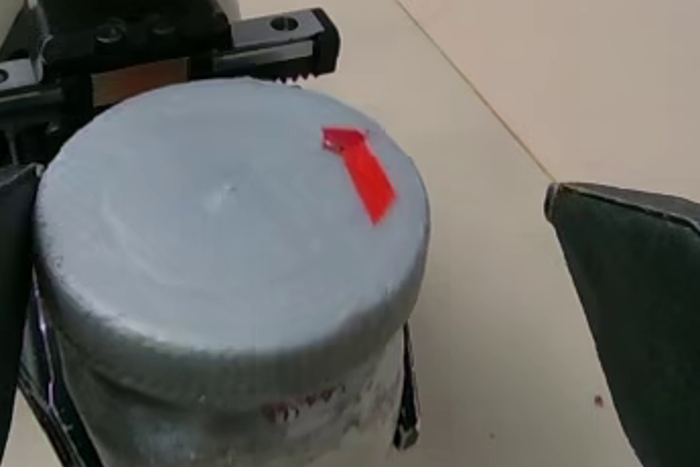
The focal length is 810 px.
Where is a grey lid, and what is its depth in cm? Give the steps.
Pixel: (222, 271)
Endpoints: (39, 243), (427, 243)
Size in pixels = 427 − 39 = 388 px
Actual size ≈ 4.4 cm
Depth = focal length × actual size / size in pixels = 810 × 4.4 / 388 = 9.2 cm
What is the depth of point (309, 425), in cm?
8.8
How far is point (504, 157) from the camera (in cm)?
37.0
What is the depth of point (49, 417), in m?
0.112
